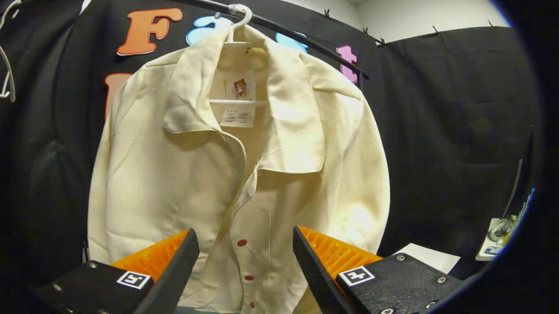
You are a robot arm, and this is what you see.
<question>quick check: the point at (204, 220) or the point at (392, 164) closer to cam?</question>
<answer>The point at (204, 220).</answer>
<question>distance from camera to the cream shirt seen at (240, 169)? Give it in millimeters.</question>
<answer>266 millimetres.</answer>
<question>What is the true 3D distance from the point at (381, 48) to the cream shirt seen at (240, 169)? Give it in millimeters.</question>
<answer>1756 millimetres.</answer>
